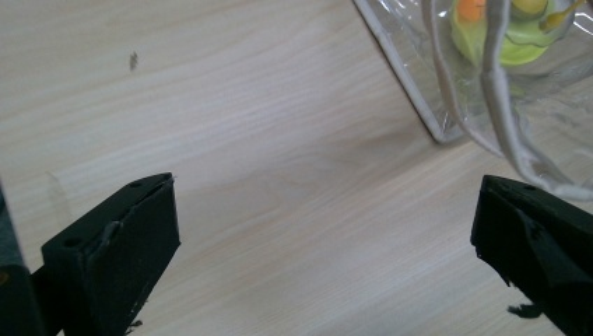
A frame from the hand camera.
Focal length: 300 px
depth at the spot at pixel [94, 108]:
23.1 cm.
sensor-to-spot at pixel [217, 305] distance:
21.5 cm.
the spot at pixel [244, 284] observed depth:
22.0 cm.
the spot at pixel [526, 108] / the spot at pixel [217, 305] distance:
31.7 cm.
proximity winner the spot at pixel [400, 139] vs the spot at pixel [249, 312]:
The spot at pixel [249, 312].
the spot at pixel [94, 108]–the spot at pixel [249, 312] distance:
19.3 cm.
